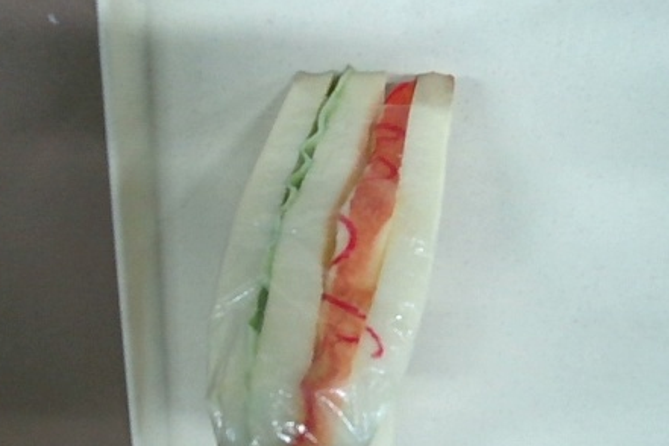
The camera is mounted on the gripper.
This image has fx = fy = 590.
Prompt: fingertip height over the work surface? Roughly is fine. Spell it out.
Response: six centimetres

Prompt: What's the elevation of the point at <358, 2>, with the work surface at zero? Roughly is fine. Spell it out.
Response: zero centimetres

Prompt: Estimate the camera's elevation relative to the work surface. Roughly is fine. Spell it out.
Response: twenty centimetres

